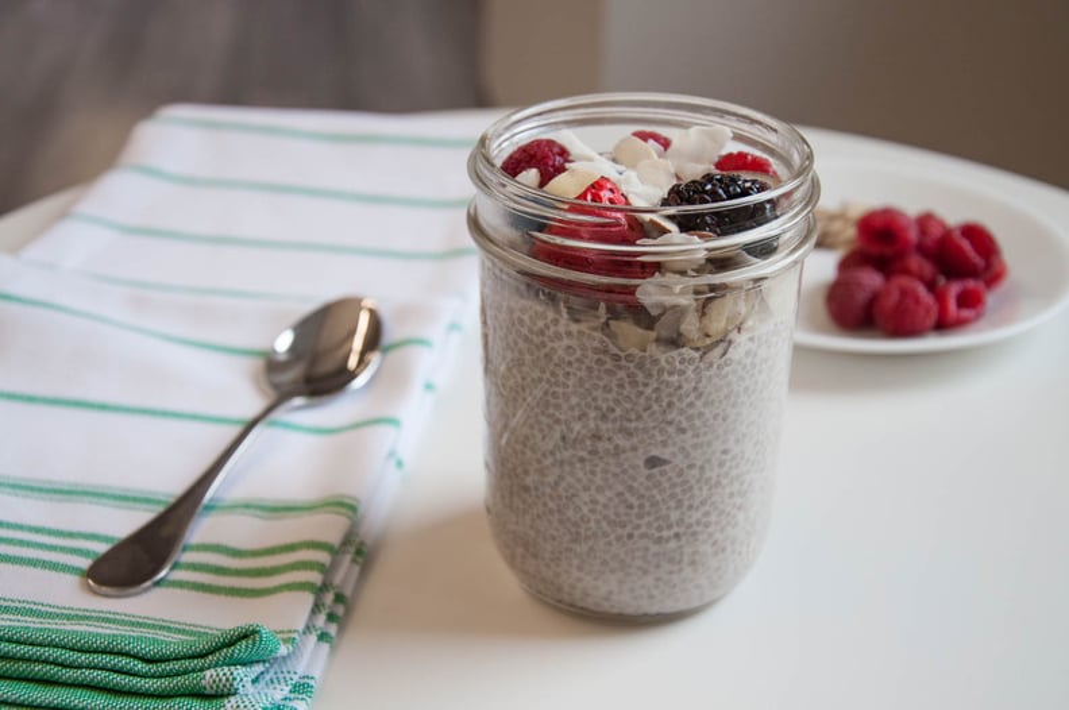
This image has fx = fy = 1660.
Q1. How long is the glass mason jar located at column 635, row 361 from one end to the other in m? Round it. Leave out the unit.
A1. 0.13

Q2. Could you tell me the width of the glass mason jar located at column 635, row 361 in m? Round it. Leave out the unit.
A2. 0.07

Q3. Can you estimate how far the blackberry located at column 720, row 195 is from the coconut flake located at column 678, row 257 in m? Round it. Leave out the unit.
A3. 0.02

